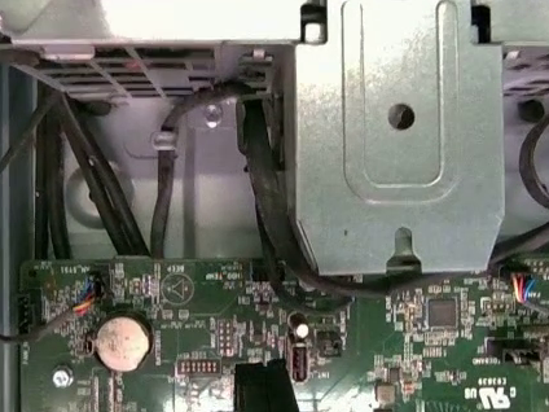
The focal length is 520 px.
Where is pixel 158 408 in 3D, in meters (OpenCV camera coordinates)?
(-0.044, 0.077, 0.198)

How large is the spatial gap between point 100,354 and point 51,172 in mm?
74

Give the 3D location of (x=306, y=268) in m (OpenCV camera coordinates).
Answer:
(0.008, 0.016, 0.138)

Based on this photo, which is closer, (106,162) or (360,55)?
(360,55)

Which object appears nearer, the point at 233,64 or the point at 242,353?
the point at 233,64

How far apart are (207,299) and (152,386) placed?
0.039 m

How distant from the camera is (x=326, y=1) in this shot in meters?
0.116

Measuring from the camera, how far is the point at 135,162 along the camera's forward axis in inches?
8.22

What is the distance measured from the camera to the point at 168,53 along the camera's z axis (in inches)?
4.98

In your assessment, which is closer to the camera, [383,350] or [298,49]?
[298,49]

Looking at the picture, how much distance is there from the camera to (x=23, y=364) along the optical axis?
192mm

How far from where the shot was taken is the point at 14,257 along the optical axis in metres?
0.187

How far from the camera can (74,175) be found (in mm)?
205

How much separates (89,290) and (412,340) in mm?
123

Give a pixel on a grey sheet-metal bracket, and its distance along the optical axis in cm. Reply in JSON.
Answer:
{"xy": [398, 114], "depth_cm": 11.9}

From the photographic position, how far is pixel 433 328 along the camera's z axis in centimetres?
20.8

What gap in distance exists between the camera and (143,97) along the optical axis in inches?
7.75

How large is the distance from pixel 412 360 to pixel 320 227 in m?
0.114
